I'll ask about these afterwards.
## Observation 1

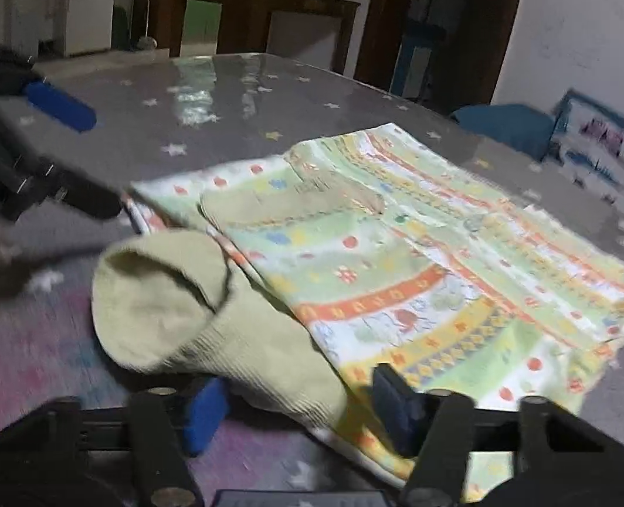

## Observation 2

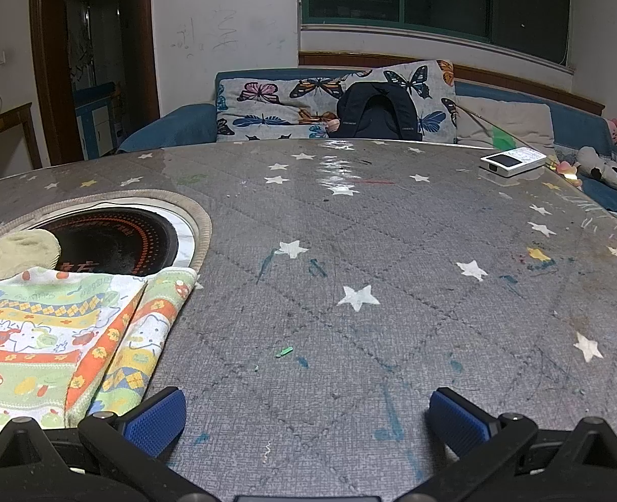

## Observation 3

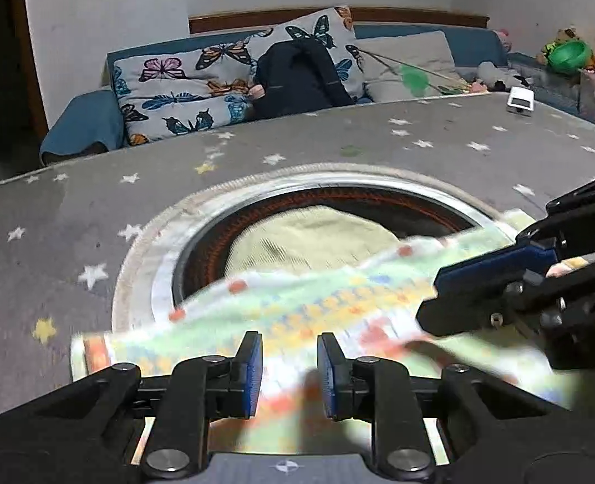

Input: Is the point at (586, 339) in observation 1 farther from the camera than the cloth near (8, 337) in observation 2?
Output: Yep
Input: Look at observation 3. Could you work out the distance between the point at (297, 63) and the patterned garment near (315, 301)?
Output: 1.465 m
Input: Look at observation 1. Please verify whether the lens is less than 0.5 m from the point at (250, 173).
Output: Yep
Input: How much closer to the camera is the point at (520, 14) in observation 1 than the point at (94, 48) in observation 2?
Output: 1.525 m
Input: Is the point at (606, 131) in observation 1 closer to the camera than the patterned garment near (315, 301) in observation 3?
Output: Nope
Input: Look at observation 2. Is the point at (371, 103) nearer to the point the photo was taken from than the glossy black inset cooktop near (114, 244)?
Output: Nope
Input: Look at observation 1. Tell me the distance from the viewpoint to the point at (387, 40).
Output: 2.401 m
